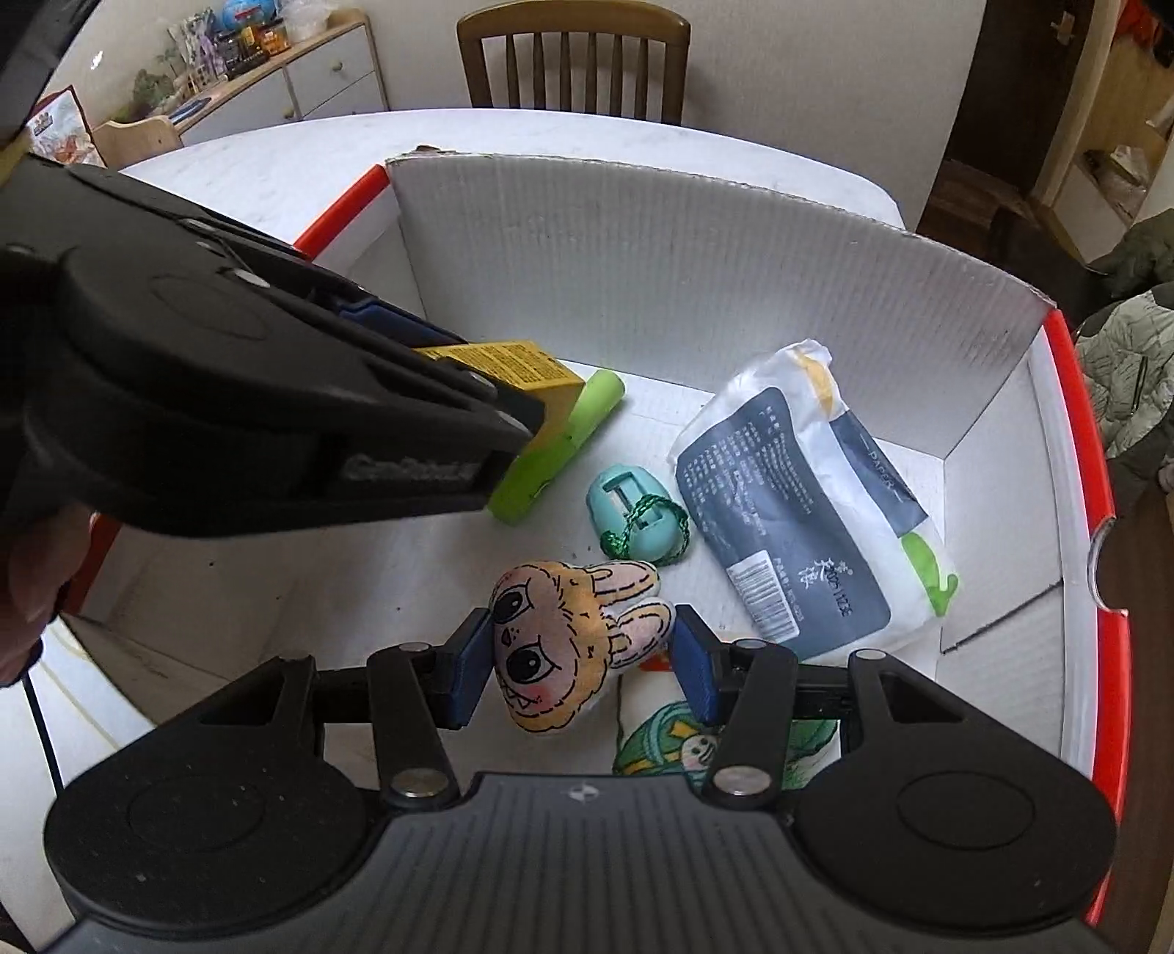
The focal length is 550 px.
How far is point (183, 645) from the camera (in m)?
0.147
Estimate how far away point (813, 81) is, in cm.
78.2
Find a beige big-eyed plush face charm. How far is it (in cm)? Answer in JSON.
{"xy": [556, 643], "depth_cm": 12.8}
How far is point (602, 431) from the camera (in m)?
0.243
